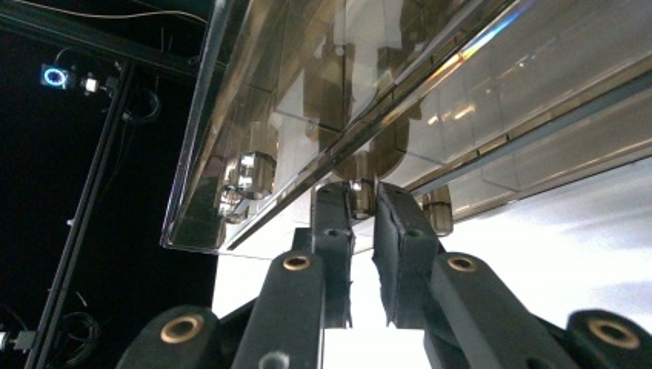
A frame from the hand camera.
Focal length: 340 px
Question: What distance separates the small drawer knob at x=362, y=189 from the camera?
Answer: 0.090 m

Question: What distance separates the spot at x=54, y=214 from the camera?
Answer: 1.074 m

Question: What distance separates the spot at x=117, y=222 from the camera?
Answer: 1.150 m

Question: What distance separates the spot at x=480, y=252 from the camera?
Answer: 0.122 m

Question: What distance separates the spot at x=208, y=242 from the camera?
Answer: 0.178 m

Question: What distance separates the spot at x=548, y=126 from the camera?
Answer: 0.073 m

